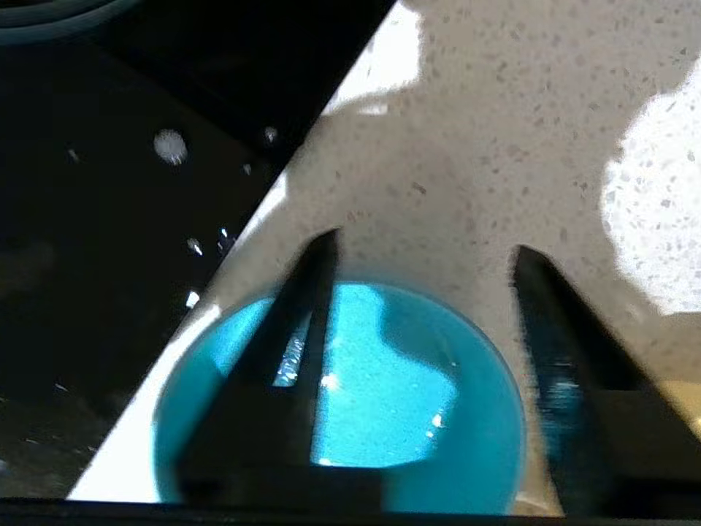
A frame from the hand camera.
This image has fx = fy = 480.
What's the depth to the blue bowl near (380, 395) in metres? Around 0.188 metres.
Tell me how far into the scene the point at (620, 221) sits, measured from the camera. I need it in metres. Around 0.183 metres.
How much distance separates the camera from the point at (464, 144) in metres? Around 0.173 metres.
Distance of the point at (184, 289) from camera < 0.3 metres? Yes.
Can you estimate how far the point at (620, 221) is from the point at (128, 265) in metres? Around 0.189 metres.
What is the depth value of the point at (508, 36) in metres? Around 0.166 metres.
